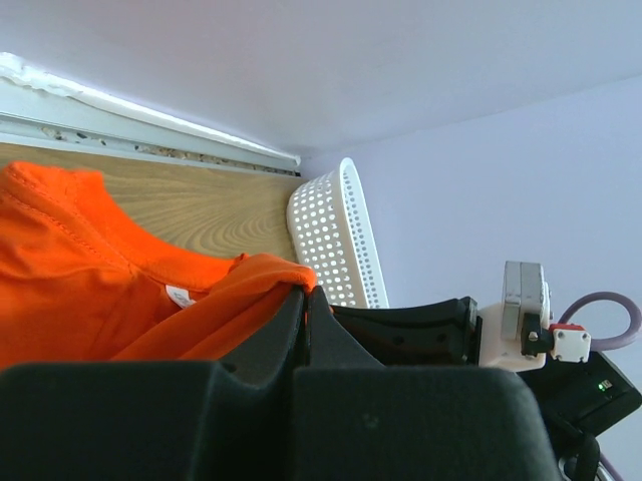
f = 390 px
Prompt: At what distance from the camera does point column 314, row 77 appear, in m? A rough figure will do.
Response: I'd estimate 0.33 meters.

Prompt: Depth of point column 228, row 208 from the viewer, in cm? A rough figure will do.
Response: 37 centimeters.

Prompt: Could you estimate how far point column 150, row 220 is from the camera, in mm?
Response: Somewhere near 256 millimeters.

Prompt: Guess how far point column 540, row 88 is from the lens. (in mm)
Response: 572 millimeters or so.

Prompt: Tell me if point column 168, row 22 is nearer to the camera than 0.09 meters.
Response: No.

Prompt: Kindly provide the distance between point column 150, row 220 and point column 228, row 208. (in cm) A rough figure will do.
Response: Best guess: 12 centimeters.

